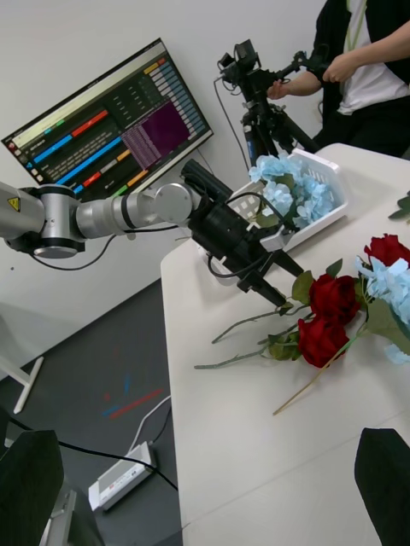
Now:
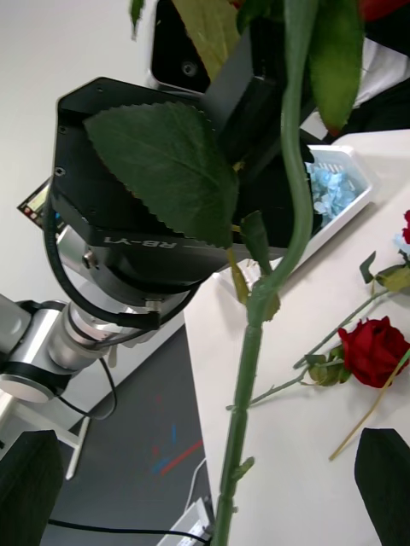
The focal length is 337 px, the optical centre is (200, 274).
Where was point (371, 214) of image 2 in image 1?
[342, 226]
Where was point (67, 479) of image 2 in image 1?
[14, 413]
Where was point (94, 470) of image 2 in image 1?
[43, 408]
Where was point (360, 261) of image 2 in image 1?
[327, 264]
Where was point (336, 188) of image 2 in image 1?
[318, 197]
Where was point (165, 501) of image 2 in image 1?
[111, 441]
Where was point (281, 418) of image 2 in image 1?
[240, 380]
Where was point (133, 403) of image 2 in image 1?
[90, 351]
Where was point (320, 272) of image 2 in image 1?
hidden
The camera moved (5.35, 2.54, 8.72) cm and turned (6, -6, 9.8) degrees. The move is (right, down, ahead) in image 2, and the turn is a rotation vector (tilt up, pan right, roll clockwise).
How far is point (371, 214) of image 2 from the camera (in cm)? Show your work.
Same point in image 1: (342, 226)
Lens distortion: small
With the camera's turn undone = (342, 226) rotated by (-6, 6, -9.8) degrees = (375, 233)
Shift in y = 233 - 214 = 19 px
Pixels from centre = 233 - 274 = -41 px
Depth = (focal length × move down - pixels from centre × move ahead) / shift = (337 × 2.54 - (-41) × 8.72) / 19 = (855.98 - (-357.52)) / 19 = 1213.5 / 19 = 63.9 cm
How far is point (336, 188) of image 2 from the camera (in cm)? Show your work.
Same point in image 1: (318, 197)
Lens distortion: small
With the camera's turn undone = (318, 197) rotated by (-6, 6, -9.8) degrees = (344, 209)
Shift in y = 209 - 188 = 21 px
Pixels from centre = 209 - 274 = -65 px
Depth = (focal length × move down - pixels from centre × move ahead) / shift = (337 × 2.54 - (-65) × 8.72) / 21 = (855.98 - (-566.8)) / 21 = 1422.78 / 21 = 67.8 cm
